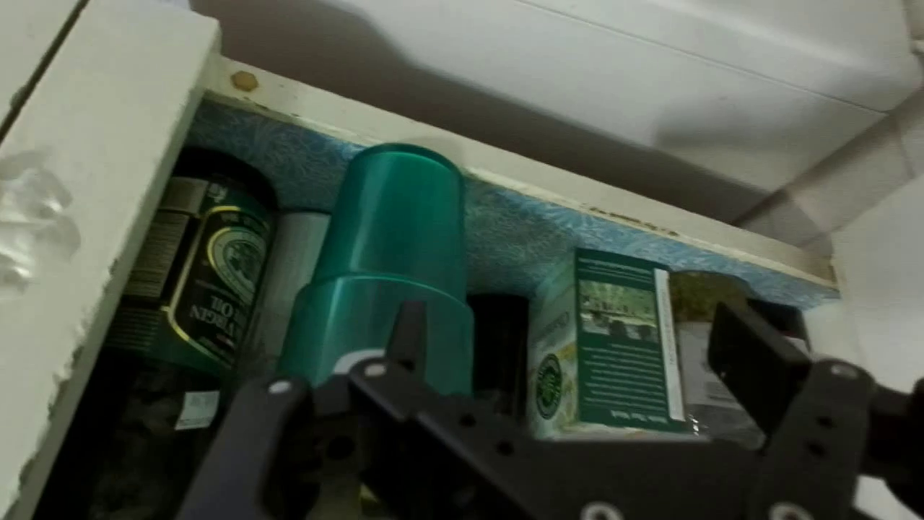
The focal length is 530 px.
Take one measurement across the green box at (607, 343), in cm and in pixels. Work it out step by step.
Real span ≈ 9.7 cm
Edges: (528, 343), (676, 343)
Apparent span = 676 - 528 = 148 px
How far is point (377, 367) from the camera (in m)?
0.116
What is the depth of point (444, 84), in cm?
35.7
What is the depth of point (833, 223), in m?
0.407
